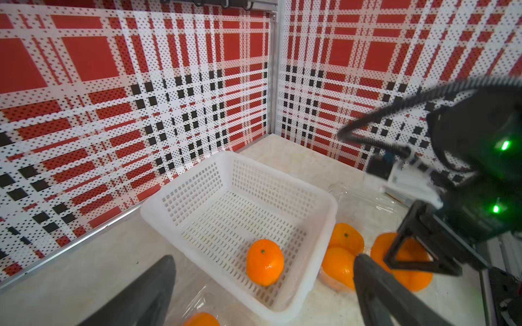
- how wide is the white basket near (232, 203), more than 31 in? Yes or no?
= No
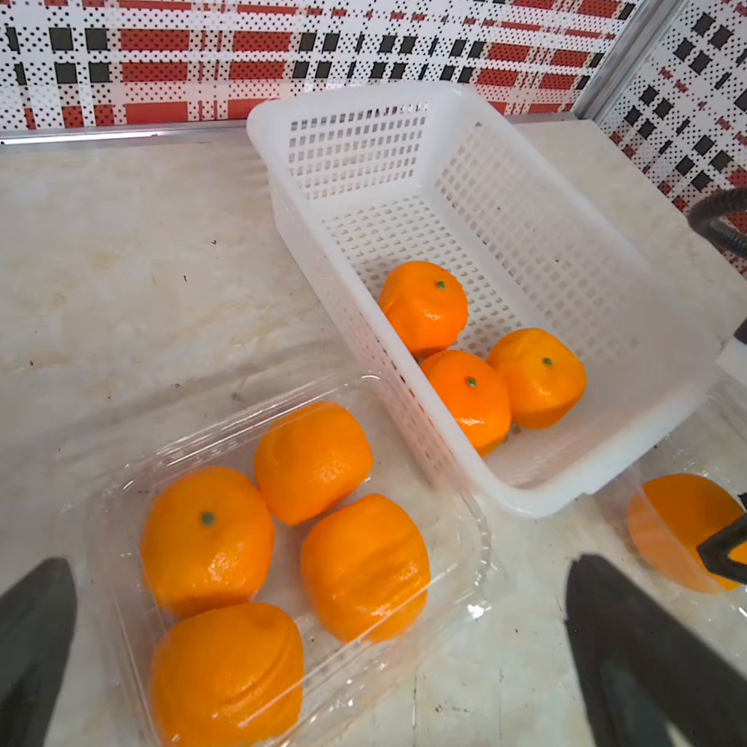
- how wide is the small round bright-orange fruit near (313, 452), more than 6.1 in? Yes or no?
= No
